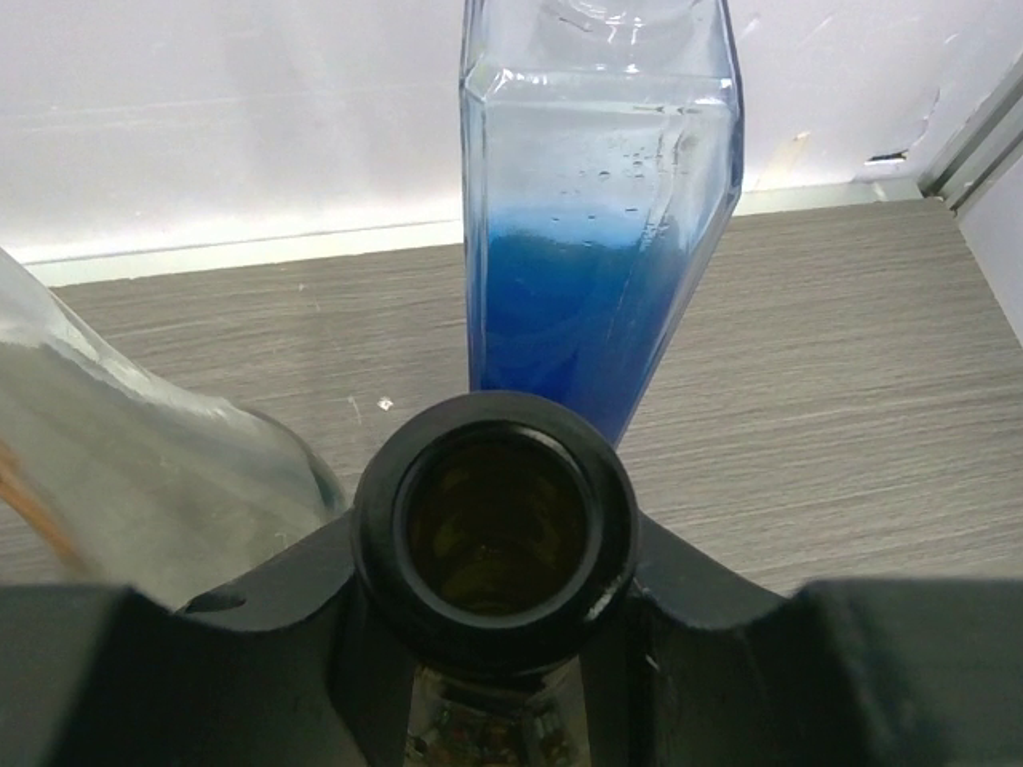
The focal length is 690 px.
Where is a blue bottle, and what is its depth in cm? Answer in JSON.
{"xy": [600, 80], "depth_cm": 12.3}
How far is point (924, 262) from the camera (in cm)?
45.4
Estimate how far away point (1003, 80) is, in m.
0.430
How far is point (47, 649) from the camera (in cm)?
3.3
